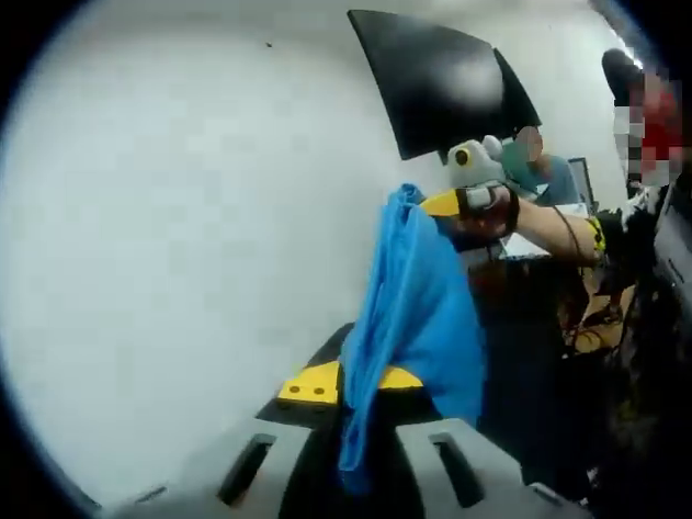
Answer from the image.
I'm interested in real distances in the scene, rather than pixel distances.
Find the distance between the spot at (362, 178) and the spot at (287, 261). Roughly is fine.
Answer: 66 centimetres.
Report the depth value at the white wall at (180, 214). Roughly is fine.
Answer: 52 centimetres.
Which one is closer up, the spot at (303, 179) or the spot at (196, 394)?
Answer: The spot at (196, 394).
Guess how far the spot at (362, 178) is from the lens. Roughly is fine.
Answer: 117 centimetres.
